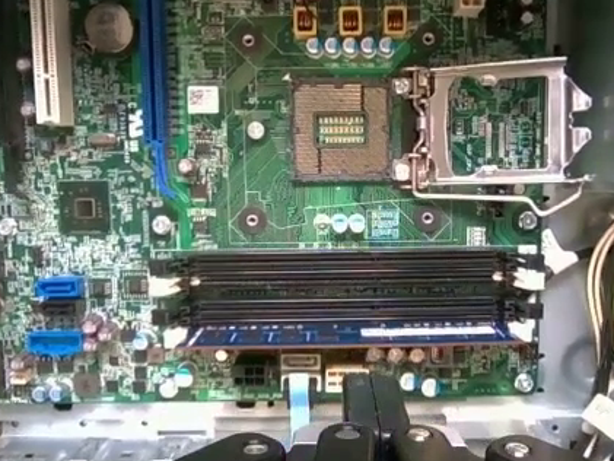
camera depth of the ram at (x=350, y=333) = 0.230 metres.
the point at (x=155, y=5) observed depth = 0.231 metres.
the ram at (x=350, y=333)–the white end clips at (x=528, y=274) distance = 0.076 metres.
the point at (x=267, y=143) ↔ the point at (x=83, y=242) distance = 0.090 metres.
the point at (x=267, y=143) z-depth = 0.243 metres.
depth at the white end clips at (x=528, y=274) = 0.229 metres.
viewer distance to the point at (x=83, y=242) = 0.250 metres.
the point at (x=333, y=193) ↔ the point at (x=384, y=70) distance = 0.055 metres.
